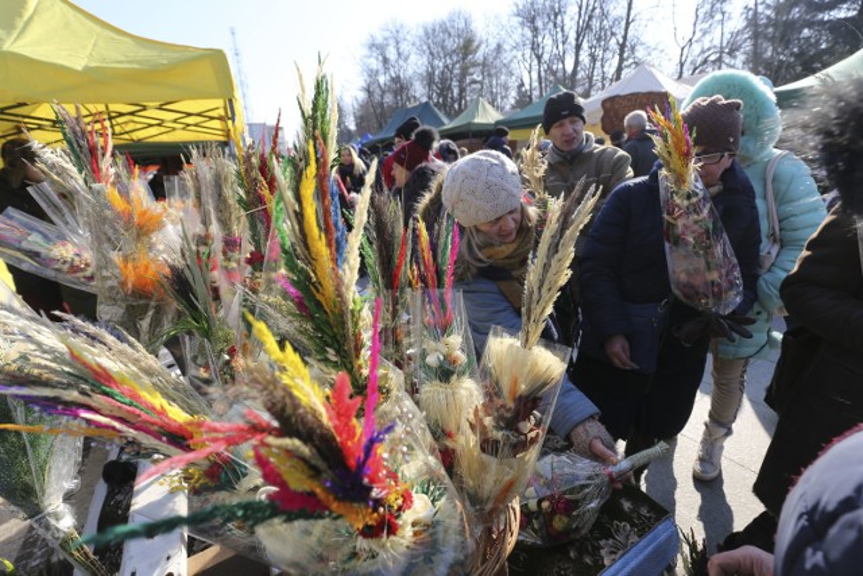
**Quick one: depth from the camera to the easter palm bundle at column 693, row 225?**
Approx. 1.57 m.

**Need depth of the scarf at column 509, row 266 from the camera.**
Approx. 1.55 m.

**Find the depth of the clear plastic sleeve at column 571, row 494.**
Approx. 1.08 m.

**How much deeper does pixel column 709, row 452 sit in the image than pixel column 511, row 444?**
Approx. 1.35 m.

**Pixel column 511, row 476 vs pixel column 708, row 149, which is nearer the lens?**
Pixel column 511, row 476.

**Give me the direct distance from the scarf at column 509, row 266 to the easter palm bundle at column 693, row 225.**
Approx. 0.56 m.

